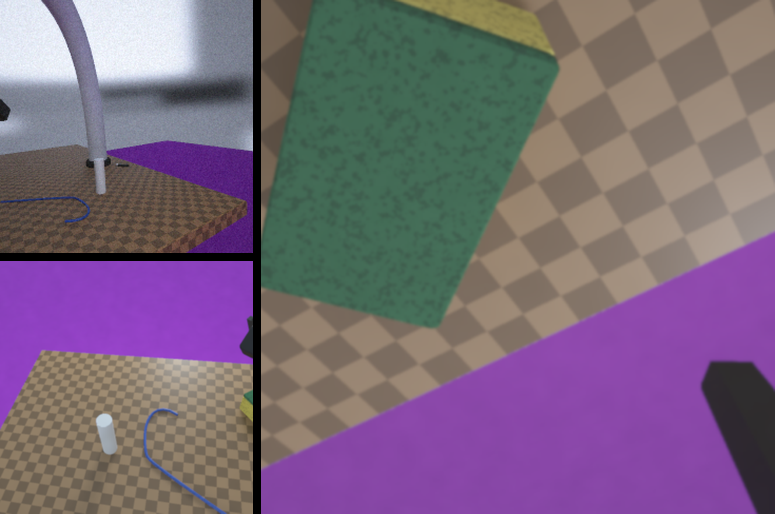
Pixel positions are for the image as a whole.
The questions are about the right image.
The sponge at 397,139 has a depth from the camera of 16.1 centimeters.
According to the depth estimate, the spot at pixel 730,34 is 19.8 centimeters from the camera.
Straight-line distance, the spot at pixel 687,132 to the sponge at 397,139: 10.1 centimeters.
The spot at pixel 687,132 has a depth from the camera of 21.6 centimeters.
